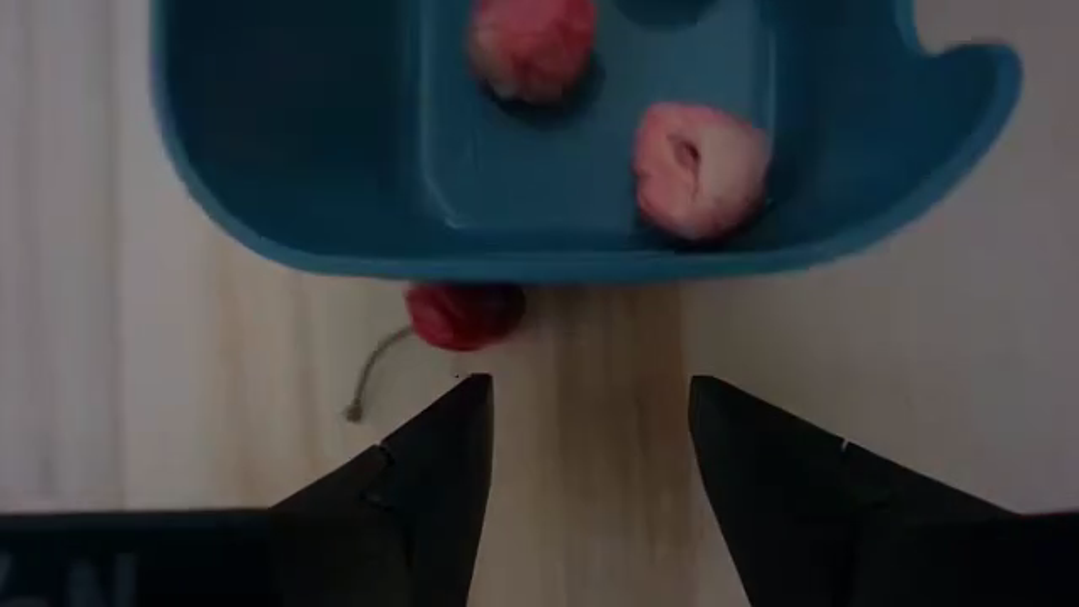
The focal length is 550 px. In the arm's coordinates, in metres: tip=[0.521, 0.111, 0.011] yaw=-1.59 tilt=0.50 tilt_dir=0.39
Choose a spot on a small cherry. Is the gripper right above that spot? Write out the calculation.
Small cherry: at (464, 312)
Spot straight below the gripper: (599, 400)
Gap right in the image ≈ -0.024 m
Gap up in the image ≈ 0.019 m
Image right, in the arm's axes = (cos(yaw), sin(yaw)) = (cos(-1.59), sin(-1.59)) = (-0.019, -1.000)
Image up, in the arm's axes = (-sin(yaw), cos(yaw)) = (1.000, -0.019)
Move = gap right * image right + gap up * image up = -0.024 * (-0.019, -1.000) + 0.019 * (1.000, -0.019) = (0.019, 0.024) m
Goal = tip + move = (0.521, 0.111) + (0.019, 0.024) = (0.540, 0.135) m
Length of the move = sqrt(0.019^2 + 0.024^2) = 0.031 m
Lined up (within 0.02 m)? 0.031 >= 0.02, so no
